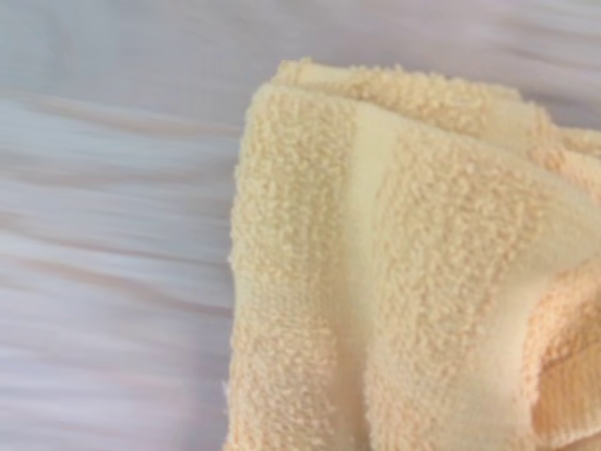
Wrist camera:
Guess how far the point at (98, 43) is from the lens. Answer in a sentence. I'd estimate 0.155 m.
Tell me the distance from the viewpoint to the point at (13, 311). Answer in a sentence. The depth is 0.153 m.
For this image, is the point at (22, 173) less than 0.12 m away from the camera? no
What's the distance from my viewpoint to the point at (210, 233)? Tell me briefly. About 0.157 m.
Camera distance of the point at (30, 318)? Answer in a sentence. It's roughly 0.154 m from the lens.
